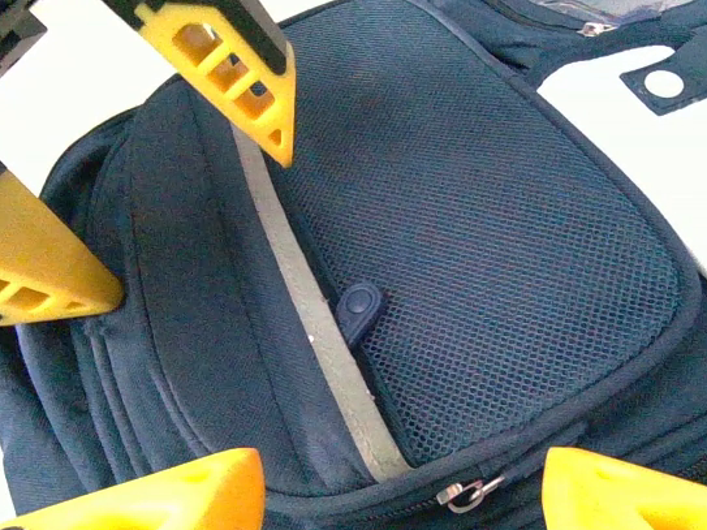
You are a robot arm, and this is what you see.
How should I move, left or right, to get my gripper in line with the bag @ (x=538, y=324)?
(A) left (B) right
B
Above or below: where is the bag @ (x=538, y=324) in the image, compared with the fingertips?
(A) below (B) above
B
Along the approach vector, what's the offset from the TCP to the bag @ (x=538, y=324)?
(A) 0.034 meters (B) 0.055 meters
B
